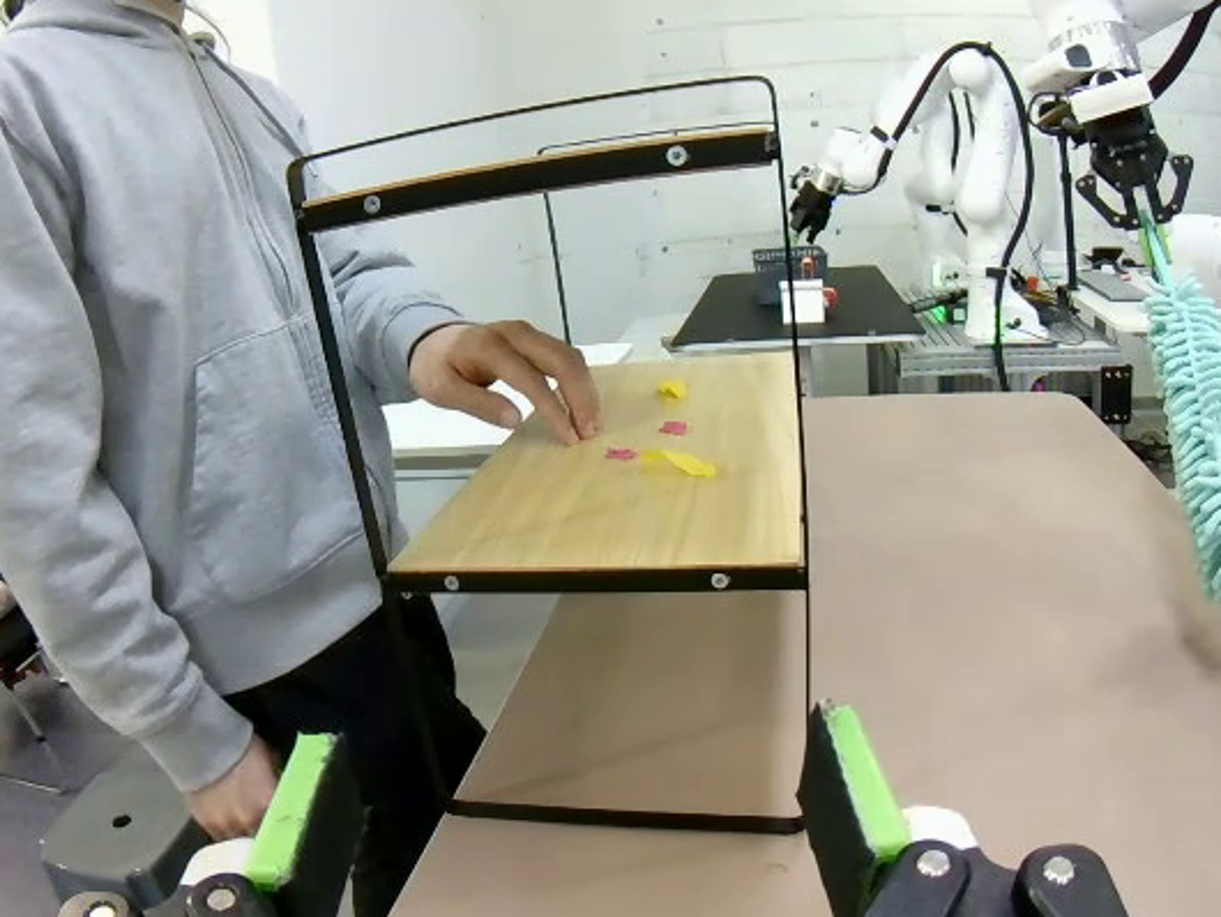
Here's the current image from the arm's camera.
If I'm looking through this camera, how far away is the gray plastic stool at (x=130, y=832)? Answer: Roughly 1118 mm
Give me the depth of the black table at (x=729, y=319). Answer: Roughly 2099 mm
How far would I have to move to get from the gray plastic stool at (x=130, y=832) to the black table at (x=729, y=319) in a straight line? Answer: Roughly 1799 mm
